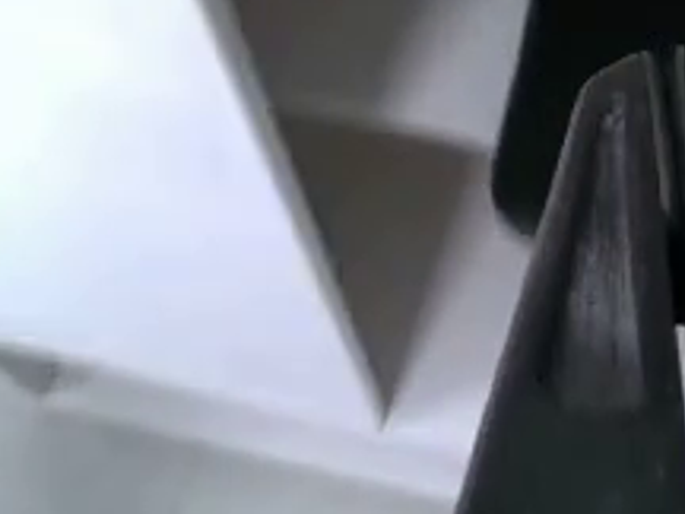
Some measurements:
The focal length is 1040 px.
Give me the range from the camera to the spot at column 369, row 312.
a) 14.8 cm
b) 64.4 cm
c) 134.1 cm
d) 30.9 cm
b

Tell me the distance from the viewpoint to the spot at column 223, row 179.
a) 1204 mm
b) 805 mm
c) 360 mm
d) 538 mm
c

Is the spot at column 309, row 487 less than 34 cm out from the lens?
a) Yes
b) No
b

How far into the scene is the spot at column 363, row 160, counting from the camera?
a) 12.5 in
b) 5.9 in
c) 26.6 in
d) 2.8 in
c

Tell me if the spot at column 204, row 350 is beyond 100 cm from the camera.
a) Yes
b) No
b

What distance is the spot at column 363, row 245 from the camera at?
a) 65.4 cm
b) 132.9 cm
a

